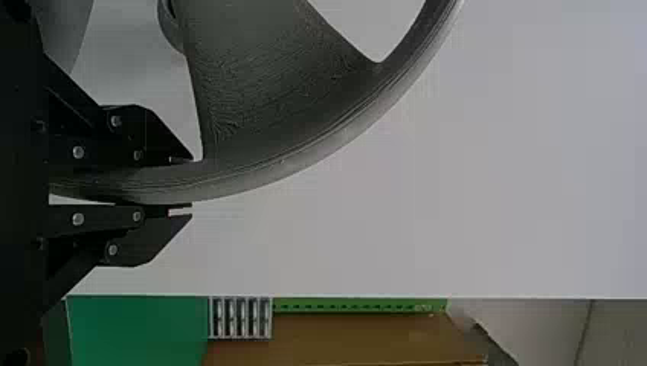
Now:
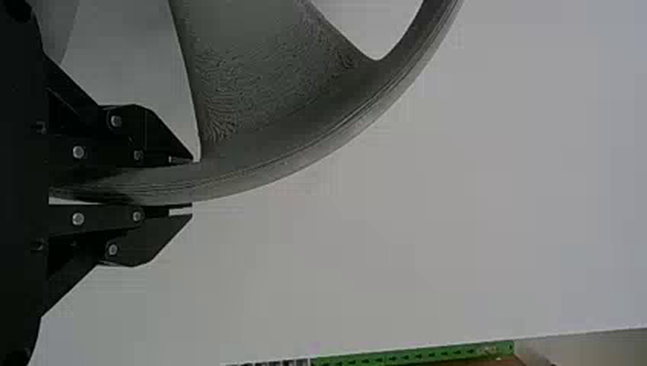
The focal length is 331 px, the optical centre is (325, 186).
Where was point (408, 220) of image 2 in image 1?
[339, 215]
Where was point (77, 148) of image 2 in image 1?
on the gripper
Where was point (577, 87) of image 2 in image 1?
[466, 139]
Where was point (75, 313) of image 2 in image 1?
hidden
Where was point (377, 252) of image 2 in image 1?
[316, 233]
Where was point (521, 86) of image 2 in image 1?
[428, 134]
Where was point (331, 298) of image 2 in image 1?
[282, 259]
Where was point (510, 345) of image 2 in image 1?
[443, 304]
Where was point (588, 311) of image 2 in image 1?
[450, 285]
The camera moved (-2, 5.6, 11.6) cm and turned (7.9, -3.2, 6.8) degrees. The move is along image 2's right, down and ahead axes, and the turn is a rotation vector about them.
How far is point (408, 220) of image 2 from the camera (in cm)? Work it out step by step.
Match in image 1: (339, 215)
Lens distortion: small
With the camera's turn undone = (339, 215) rotated by (-7.9, 3.2, -6.8) degrees = (364, 259)
Disparity in x = 364 - 408 = -44 px
Pixels from centre = 364 - 325 = 39 px
Depth = (focal length * move right - pixels from centre * move ahead) / disparity = (331 * (-2) - 39 * 11.6) / (-44) = (-662 - 452.4) / (-44) = -1114.4 / (-44) = 25.3 cm
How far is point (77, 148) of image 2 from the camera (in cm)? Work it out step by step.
Match in image 1: it moves with the camera, so can't triangulate
Depth by eye ≈ 9.8 cm
